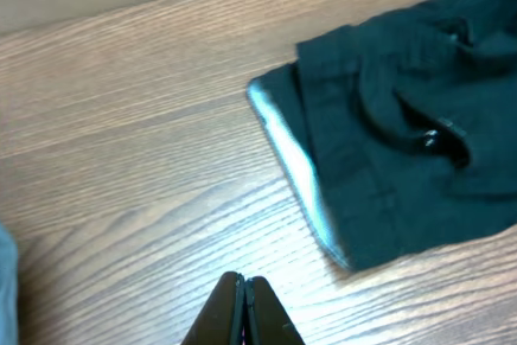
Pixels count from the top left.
Query: left or right of the jaws: the black cloth near x=450, y=102
Tell me briefly.
Result: Confirmed: right.
Query: How far ahead of your fingertips is the black cloth near x=450, y=102, counting only the way the gripper faces? No need to be exact. Tell me briefly.
Result: 0.28 m.
